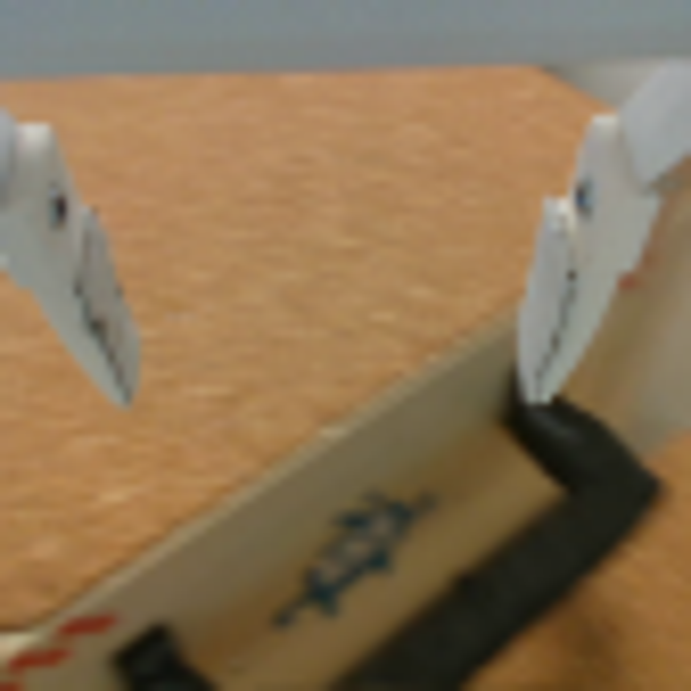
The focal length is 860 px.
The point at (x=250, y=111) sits 0.369 meters from the camera.
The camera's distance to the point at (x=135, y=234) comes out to 0.323 meters.
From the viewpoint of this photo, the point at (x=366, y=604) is 0.404 meters away.
